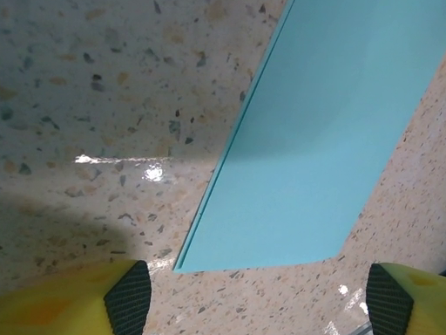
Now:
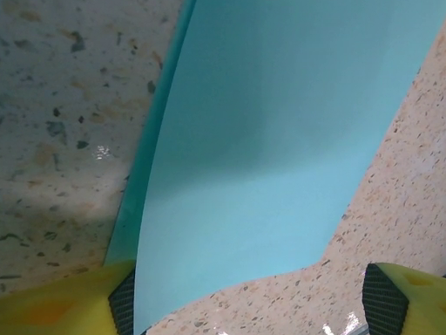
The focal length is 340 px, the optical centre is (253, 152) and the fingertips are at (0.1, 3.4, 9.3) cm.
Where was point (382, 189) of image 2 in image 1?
[390, 192]
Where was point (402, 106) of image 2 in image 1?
[411, 119]
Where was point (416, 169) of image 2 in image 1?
[417, 175]
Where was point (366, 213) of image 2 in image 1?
[376, 213]
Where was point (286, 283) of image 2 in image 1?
[309, 276]
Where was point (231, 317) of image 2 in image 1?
[264, 305]
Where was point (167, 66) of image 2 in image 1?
[255, 80]
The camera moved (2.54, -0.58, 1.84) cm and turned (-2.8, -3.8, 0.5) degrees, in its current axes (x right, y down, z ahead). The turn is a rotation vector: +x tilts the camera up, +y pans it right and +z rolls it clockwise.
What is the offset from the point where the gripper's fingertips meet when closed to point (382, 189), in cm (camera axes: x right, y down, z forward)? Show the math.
In image 1: (390, 192)
Lens distortion: small
Without the rotation = (390, 192) rotated by (2.8, 3.8, -0.5) degrees = (417, 175)
Parallax in x = 417 - 382 = 35 px
Pixels from centre = 417 - 253 = 164 px
Depth = (focal length * move right - pixels from centre * move ahead) / parallax = (340 * 2.54 - 164 * 1.84) / 35 = (863.6 - 301.76) / 35 = 561.84 / 35 = 16.1 cm
Right of the camera = (x - centre x) * depth / focal length = (382 - 253) * 16.1 / 340 = 6.1 cm
Down from the camera = (y - centre y) * depth / focal length = (189 - 152) * 16.1 / 340 = 1.8 cm
From the fingertips = (right, down, depth) - fingertips = (6.1, 1.8, 16.1) - (0.1, 3.4, 9.3) = (6.0, -1.6, 6.8) cm
If I closed now, would that point be between the fingertips? no
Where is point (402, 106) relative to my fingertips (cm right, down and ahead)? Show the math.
In image 1: (411, 119)
Lens distortion: small
Without the rotation = (411, 119) rotated by (2.8, 3.8, -0.5) degrees = (440, 99)
Parallax in x = 440 - 402 = 38 px
Pixels from centre = 440 - 253 = 187 px
Depth = (focal length * move right - pixels from centre * move ahead) / parallax = (340 * 2.54 - 187 * 1.84) / 38 = (863.6 - 344.08) / 38 = 519.52 / 38 = 13.7 cm
Right of the camera = (x - centre x) * depth / focal length = (402 - 253) * 13.7 / 340 = 6.0 cm
Down from the camera = (y - centre y) * depth / focal length = (106 - 152) * 13.7 / 340 = -1.9 cm
From the fingertips = (right, down, depth) - fingertips = (6.0, -1.9, 13.7) - (0.1, 3.4, 9.3) = (5.9, -5.3, 4.4) cm
If I closed now, would that point be between the fingertips? no
